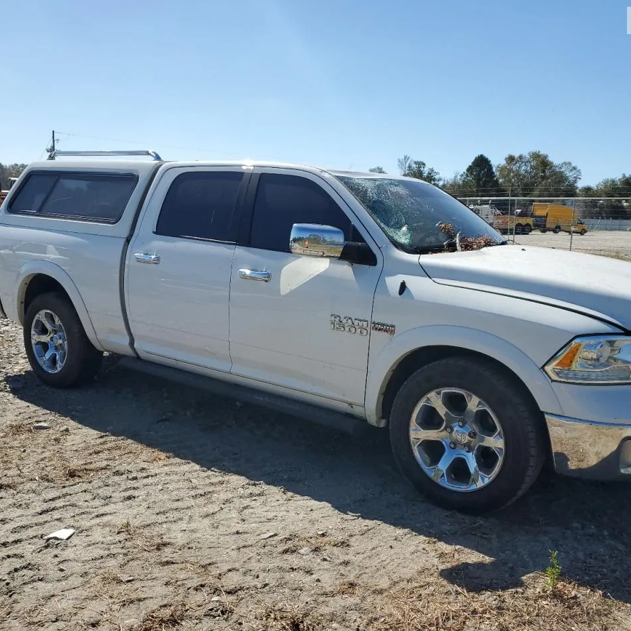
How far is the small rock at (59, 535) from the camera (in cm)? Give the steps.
Opposite edges: (44, 539), (75, 531)
Physical span ~ 16.5 cm
Apparent span = sqrt((75 - 44)**2 + (539 - 531)**2) = 32 px
Focal length ~ 650 px
Depth = focal length * physical span / apparent span = 650 * 16.5 / 32 = 335.2 cm
